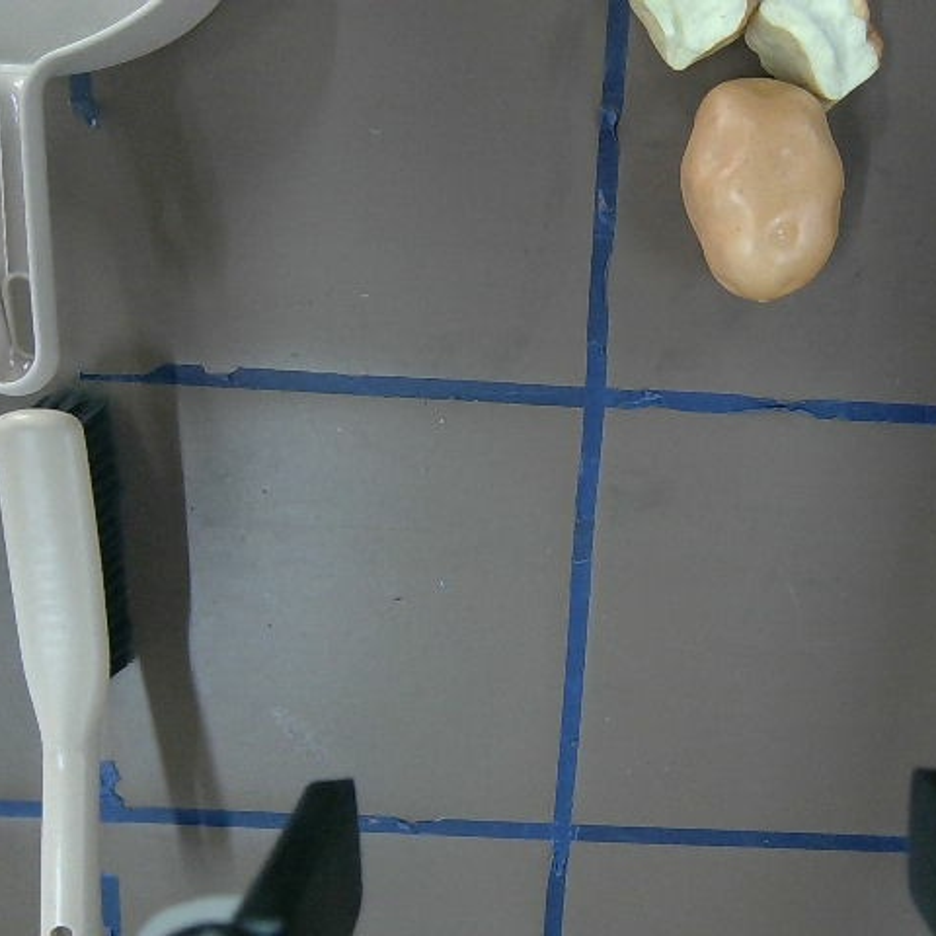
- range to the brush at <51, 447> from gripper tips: 335 mm.
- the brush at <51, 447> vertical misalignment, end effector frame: 41 mm up.
